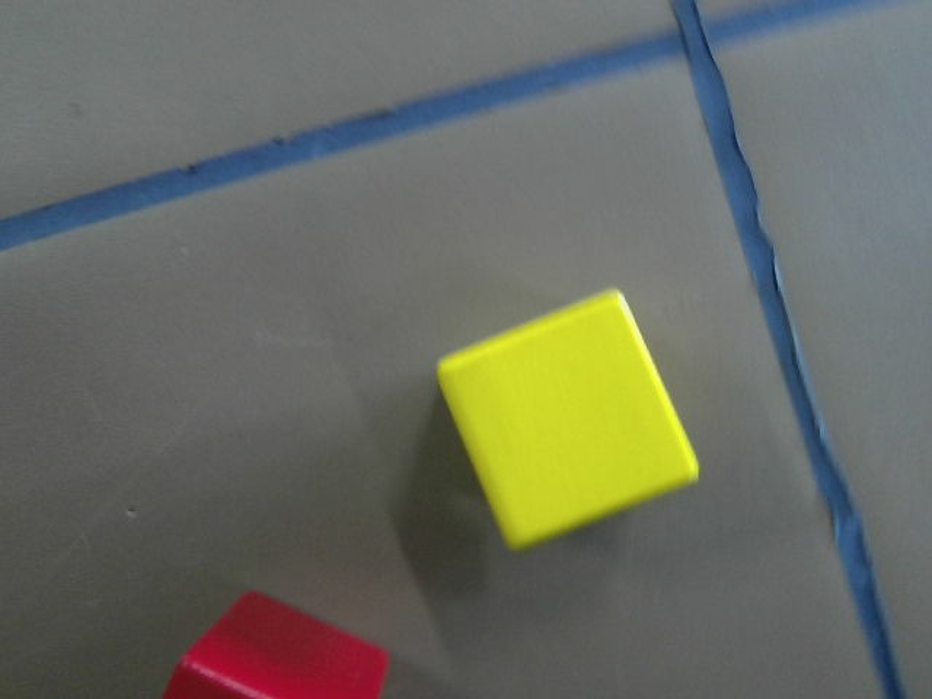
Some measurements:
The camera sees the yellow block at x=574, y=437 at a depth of 16.0 centimetres.
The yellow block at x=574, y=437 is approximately 4.9 centimetres in width.
